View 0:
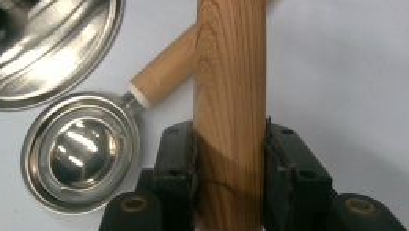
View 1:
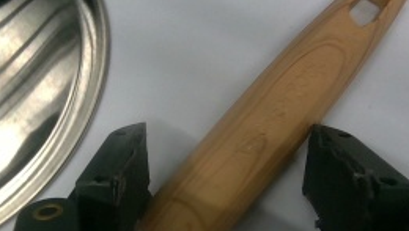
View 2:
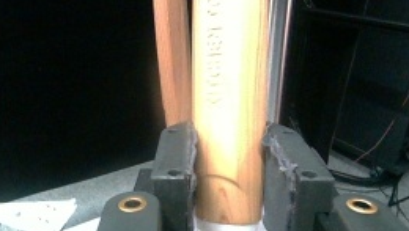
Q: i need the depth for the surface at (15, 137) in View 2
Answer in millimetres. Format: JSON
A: {"estimate_mm": 1203}
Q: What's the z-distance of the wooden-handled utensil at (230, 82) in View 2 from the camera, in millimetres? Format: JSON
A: {"estimate_mm": 93}
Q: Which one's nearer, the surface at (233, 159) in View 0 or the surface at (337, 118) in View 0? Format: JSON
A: {"estimate": "surface at (233, 159) in View 0"}
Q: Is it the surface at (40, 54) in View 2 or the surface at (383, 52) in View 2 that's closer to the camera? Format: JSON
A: {"estimate": "surface at (40, 54) in View 2"}
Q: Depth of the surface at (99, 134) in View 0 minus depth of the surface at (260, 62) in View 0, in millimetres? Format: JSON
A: {"estimate_mm": 99}
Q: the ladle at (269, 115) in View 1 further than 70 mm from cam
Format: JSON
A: {"estimate": true}
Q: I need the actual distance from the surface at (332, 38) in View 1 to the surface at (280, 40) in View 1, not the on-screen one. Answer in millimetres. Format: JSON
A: {"estimate_mm": 23}
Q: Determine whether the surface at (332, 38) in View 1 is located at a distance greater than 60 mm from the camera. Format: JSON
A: {"estimate": true}
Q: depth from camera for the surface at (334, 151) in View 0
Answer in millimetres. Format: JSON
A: {"estimate_mm": 188}
